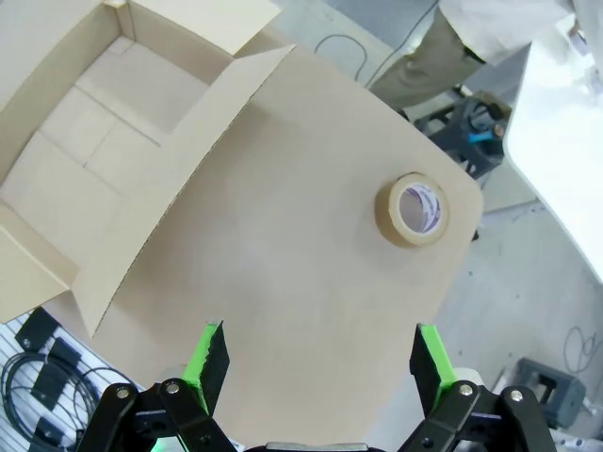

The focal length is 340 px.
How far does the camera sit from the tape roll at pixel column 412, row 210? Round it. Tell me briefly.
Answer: The tape roll at pixel column 412, row 210 sits about 0.55 m away.
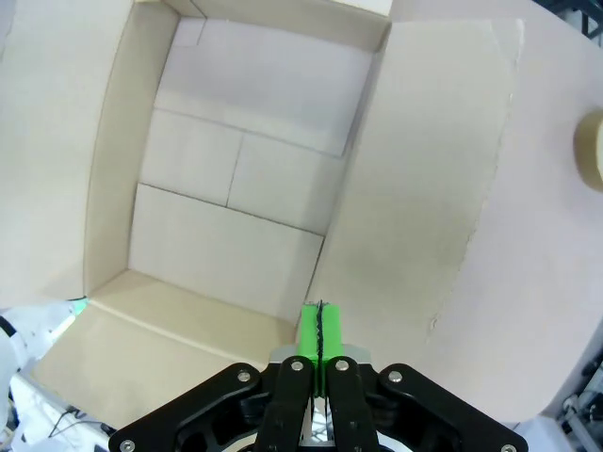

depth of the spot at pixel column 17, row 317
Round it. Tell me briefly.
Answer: 0.49 m or so.
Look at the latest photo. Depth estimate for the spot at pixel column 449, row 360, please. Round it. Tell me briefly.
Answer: About 0.43 m from the camera.
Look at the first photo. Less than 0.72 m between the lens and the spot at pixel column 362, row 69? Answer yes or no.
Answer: No.
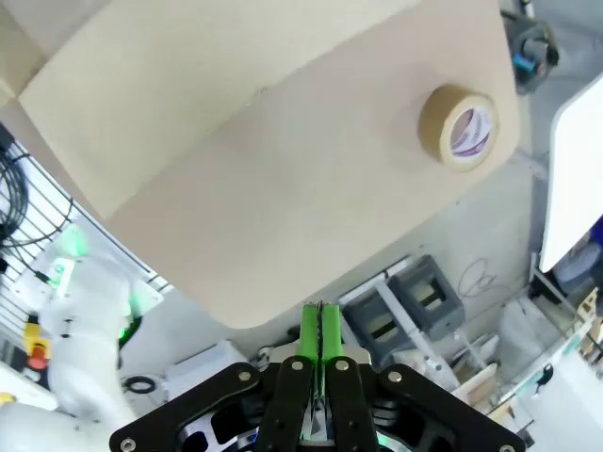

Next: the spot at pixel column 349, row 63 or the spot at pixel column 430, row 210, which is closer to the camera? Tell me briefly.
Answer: Looks like the spot at pixel column 349, row 63.
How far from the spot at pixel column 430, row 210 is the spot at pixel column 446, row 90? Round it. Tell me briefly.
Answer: 0.20 m
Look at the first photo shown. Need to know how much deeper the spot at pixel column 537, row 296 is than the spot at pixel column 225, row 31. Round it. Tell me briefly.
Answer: It's 1.37 m farther away.
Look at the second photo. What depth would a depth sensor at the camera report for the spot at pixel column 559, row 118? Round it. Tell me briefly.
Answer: That's 0.33 m.
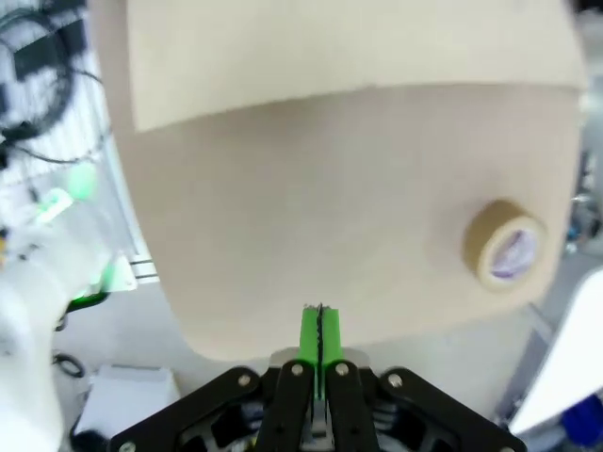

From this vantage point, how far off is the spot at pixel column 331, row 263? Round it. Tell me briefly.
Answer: Its depth is about 0.41 m.
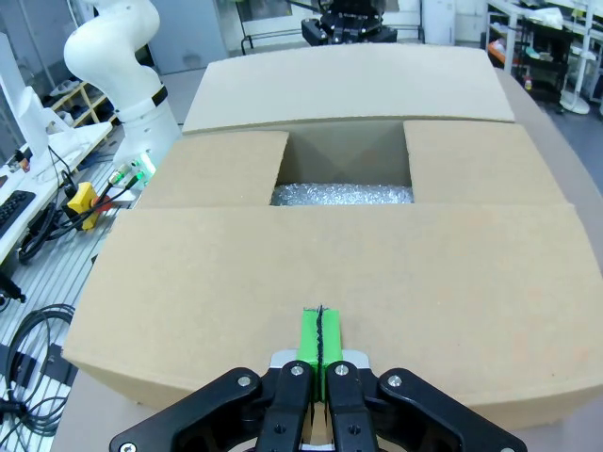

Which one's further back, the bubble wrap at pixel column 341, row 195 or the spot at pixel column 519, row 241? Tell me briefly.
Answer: The bubble wrap at pixel column 341, row 195 is deeper.
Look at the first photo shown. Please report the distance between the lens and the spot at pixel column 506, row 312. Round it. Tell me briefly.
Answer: Its depth is about 1.69 m.
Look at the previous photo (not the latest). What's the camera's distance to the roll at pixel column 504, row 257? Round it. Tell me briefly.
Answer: Depth: 0.43 m.
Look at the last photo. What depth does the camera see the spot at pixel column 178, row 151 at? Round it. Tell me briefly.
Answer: Looks like 0.32 m.
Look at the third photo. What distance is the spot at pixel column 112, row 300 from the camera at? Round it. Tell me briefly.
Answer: 0.50 m or so.
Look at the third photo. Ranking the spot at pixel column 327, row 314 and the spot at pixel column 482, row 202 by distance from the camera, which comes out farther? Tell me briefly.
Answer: I'd go with the spot at pixel column 482, row 202.
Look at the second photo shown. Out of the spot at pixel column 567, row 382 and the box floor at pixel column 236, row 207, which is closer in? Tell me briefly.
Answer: The box floor at pixel column 236, row 207 sits closer.
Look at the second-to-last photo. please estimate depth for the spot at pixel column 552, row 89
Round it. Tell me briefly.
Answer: 0.33 m, roughly.
